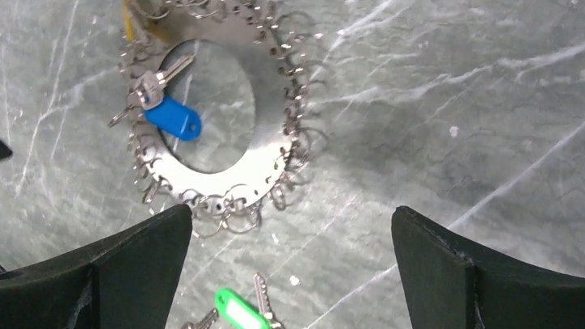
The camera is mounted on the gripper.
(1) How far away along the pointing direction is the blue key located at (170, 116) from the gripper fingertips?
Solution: 0.096 m.
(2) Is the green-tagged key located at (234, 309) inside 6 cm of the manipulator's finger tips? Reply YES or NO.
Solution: NO.
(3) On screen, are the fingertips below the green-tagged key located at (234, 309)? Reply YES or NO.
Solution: NO.
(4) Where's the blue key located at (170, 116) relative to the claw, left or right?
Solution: Left.
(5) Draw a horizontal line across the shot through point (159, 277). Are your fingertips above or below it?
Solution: Above.
